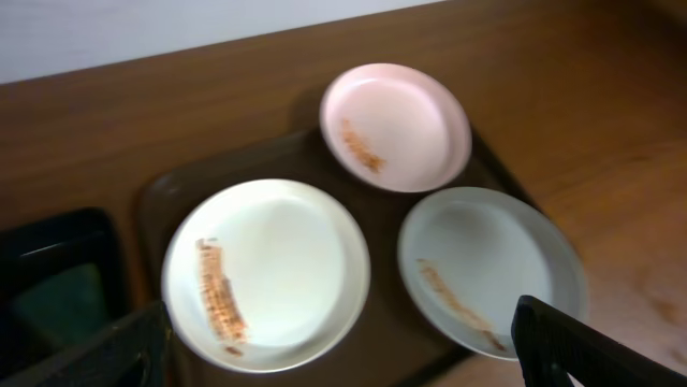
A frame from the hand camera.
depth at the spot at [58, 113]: 41.2 centimeters.
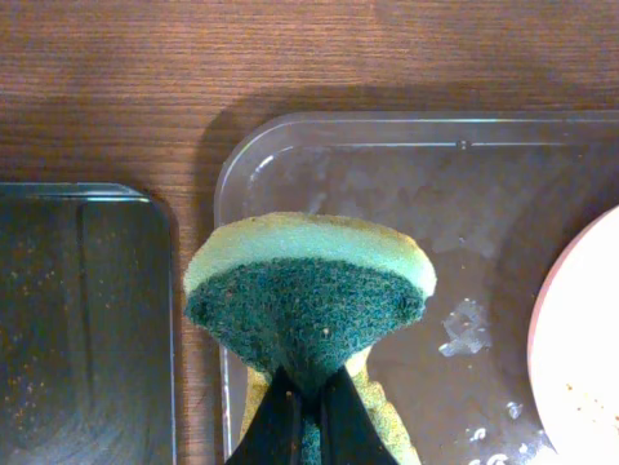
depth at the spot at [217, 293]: 9.0 centimeters.
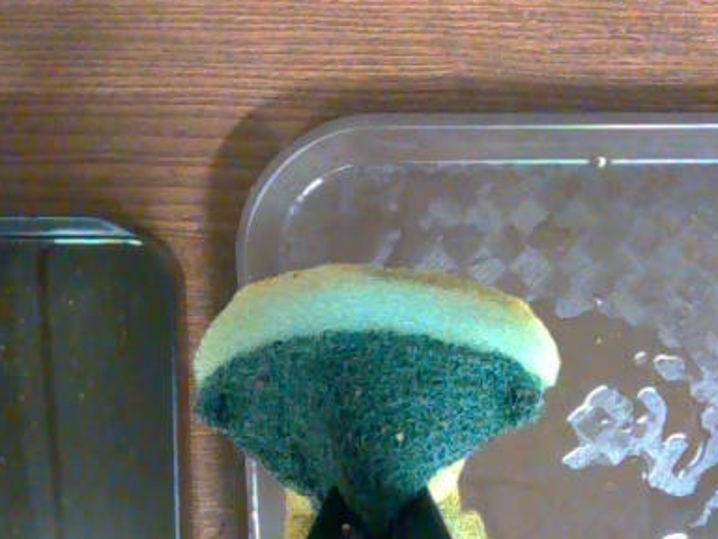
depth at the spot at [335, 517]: 7.7 centimeters.
